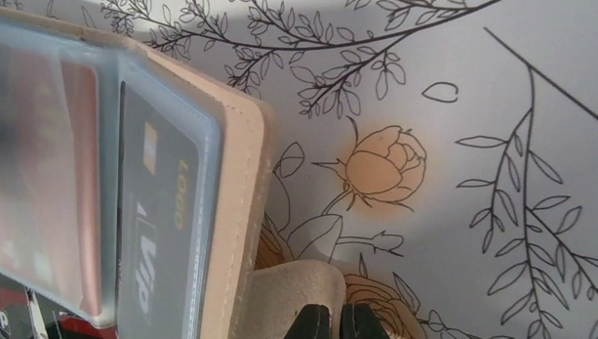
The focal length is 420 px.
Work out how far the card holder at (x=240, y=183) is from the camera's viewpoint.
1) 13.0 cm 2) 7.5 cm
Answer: 2
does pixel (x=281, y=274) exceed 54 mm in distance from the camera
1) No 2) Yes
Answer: 2
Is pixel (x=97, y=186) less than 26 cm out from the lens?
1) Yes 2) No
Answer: 1
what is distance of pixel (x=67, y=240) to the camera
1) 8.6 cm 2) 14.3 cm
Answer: 2
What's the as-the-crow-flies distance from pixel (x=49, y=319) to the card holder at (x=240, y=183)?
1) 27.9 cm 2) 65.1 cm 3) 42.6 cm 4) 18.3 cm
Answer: 4
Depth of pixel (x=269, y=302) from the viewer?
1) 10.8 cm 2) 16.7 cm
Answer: 1
